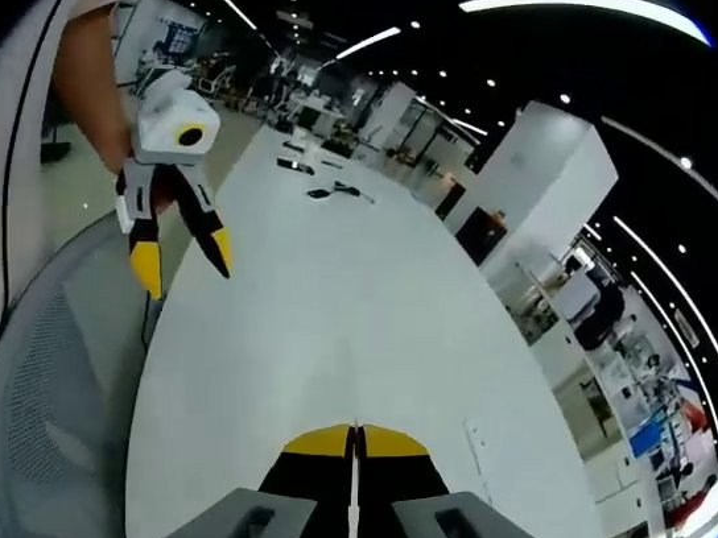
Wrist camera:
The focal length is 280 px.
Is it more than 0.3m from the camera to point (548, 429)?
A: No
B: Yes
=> B
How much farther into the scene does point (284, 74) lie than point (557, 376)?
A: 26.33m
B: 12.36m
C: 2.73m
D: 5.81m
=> C
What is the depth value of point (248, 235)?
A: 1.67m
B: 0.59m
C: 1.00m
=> B
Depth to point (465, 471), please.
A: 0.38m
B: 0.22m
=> A
